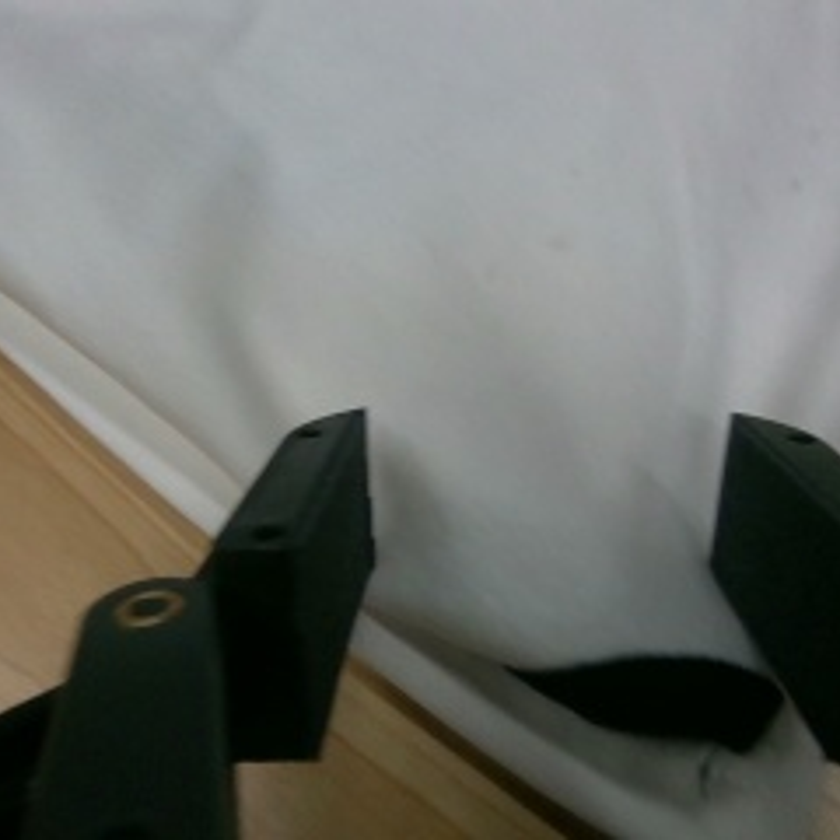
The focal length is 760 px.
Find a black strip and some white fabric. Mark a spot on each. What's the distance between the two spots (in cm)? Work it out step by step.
Black strip: at (673, 698), depth ≈ 8.6 cm
White fabric: at (554, 225), depth ≈ 13.4 cm
Gap in the image plane ≈ 6.6 cm
Depth gap = 13.4 − 8.6 = 4.8 cm
Total distance = √(gap in the image plane² + depth gap²) = √(6.6² + 4.8²) = 8.2 cm
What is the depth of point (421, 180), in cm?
14.2
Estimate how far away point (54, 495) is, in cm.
11.8
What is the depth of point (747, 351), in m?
0.116
